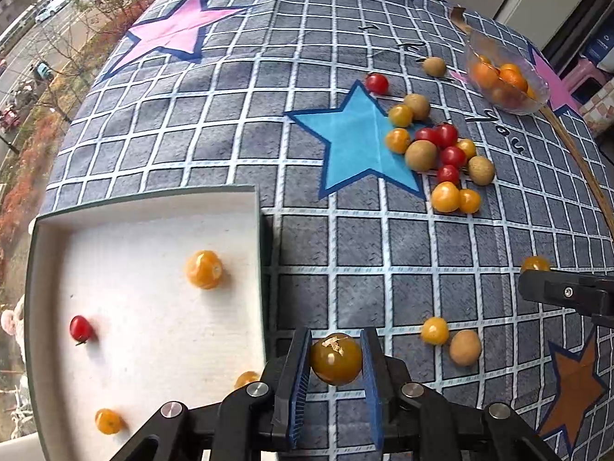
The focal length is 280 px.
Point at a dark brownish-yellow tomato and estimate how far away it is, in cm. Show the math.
Pixel: (337, 354)
Endpoints: (336, 332), (336, 385)
Size in pixels = 385 - 332 = 53 px
True size ≈ 2.2 cm
Depth = focal length * true size / size in pixels = 280 * 2.2 / 53 = 11.6 cm
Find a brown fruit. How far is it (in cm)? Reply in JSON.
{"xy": [421, 154], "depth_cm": 21.0}
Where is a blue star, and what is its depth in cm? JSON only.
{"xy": [352, 131], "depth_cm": 23.2}
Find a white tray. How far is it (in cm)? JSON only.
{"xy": [109, 262], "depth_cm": 17.3}
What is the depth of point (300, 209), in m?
0.207
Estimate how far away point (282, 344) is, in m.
0.184
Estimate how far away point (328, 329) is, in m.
0.190
